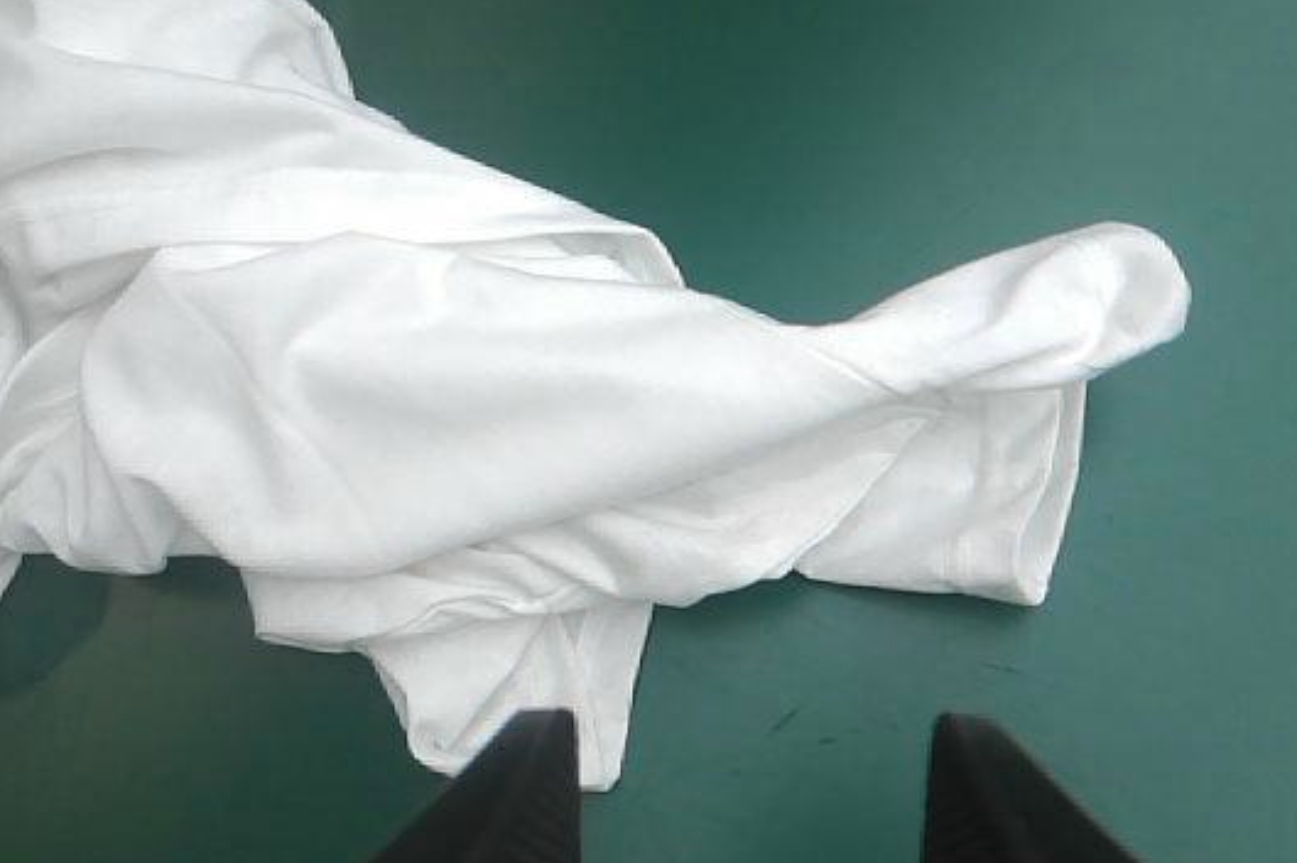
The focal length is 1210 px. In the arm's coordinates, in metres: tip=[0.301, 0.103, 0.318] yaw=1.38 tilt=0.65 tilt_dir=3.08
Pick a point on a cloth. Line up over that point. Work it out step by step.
Cloth: pixel (275, 334)
Where the gripper would land: (811, 816)
Offset right in the image ≈ -0.151 m
Offset up in the image ≈ 0.128 m
Image right, in the arm's axes = (cos(yaw), sin(yaw)) = (cos(1.38), sin(1.38)) = (0.190, 0.982)
Image up, in the arm's axes = (-sin(yaw), cos(yaw)) = (-0.982, 0.190)
Move = offset right × image right + offset up × image up = -0.151 × (0.190, 0.982) + 0.128 × (-0.982, 0.190) = (-0.154, -0.124) m
Target = tip + move = (0.301, 0.103) + (-0.154, -0.124) = (0.147, -0.021) m
Distance to move = √((-0.154)² + (-0.124)²) = 0.198 m
Lined up before moving (within 0.02 m)? 0.198 ≥ 0.02, so no
